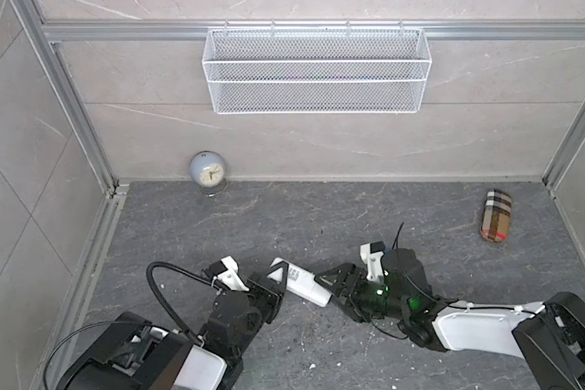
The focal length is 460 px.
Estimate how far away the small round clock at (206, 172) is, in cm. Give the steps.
Real size ≈ 12.2 cm
Opposite edges: (206, 149), (206, 196)
Apparent size = 196 - 149 = 47 px
Distance = focal length * real size / apparent size = 460 * 12.2 / 47 = 119.4 cm
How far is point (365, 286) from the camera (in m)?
0.830
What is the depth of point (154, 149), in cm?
119.2
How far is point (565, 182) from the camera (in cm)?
123.7
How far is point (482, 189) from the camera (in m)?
1.212
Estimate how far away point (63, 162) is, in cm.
103.6
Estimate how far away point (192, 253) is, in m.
1.086
